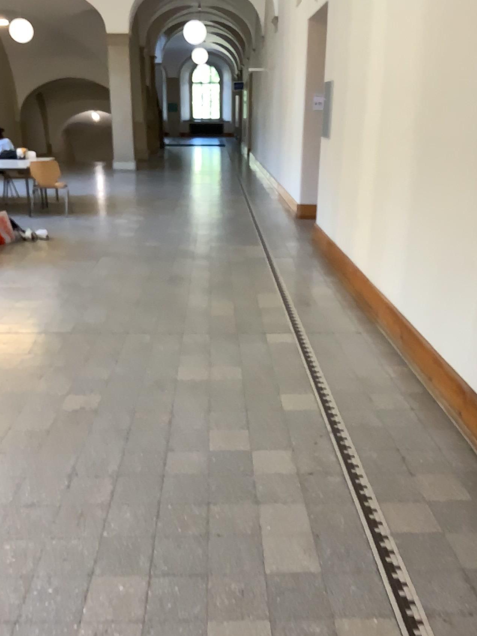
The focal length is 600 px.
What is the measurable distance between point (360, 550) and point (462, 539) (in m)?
0.40

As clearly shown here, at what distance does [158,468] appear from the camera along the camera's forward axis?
8.93 feet

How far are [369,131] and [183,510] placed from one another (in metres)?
3.59

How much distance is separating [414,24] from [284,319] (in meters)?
2.17

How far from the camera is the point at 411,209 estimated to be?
3.88m

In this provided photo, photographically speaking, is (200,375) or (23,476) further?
(200,375)

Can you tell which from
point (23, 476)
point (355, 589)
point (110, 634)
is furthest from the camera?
point (23, 476)

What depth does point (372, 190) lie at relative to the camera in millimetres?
4790

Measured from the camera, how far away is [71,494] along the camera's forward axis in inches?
99.3

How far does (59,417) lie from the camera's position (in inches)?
123

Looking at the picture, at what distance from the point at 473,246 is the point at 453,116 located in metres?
0.74

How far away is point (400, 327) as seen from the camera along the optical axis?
4.10 m

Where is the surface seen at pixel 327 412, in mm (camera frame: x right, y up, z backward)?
(476, -507, -3252)

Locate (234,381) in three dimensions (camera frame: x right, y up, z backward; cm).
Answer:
(-2, -38, -359)

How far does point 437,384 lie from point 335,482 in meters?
1.07

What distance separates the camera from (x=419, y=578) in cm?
209

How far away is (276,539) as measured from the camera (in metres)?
2.28

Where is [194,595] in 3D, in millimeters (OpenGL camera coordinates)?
(-145, -923, -2014)

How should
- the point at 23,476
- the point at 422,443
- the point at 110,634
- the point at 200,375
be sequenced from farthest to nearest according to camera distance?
the point at 200,375 > the point at 422,443 > the point at 23,476 > the point at 110,634

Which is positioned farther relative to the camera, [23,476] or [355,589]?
[23,476]

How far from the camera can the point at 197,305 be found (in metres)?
4.91

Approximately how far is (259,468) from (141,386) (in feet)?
3.41
